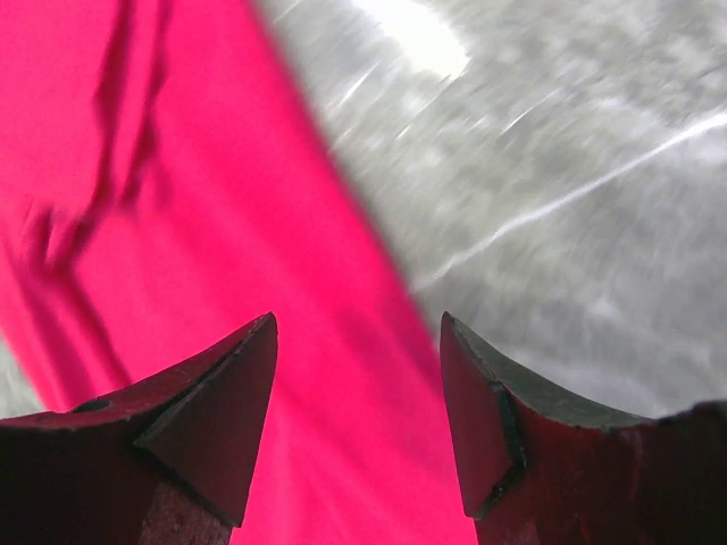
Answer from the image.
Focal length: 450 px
Operator: The crimson cloth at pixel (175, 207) within 16cm of the fingers' ends?
Robot: yes
